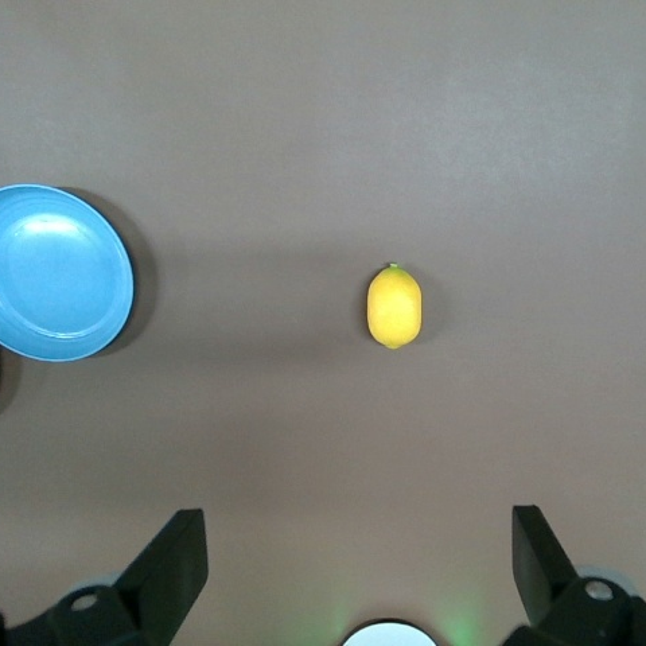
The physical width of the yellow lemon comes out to 56 mm.
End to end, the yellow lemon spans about 91 mm.
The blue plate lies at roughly 589 mm from the camera.
